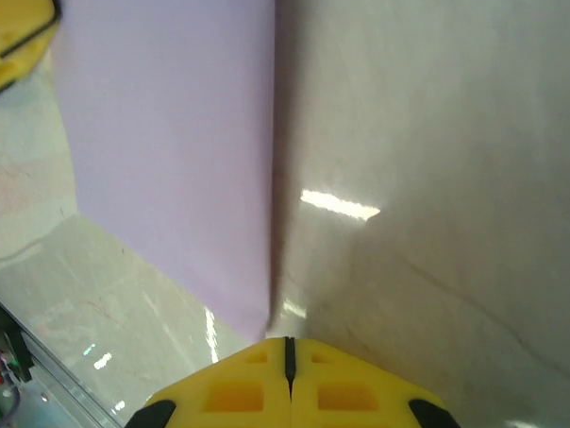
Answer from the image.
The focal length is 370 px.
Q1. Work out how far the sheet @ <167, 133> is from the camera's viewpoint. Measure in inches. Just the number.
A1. 3.8

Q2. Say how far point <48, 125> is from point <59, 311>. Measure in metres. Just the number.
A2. 0.129

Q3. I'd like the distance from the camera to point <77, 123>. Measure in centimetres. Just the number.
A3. 12.5

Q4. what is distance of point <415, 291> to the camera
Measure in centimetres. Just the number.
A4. 7.0

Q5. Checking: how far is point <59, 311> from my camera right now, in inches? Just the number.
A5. 8.6

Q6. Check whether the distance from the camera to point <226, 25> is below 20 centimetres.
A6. yep

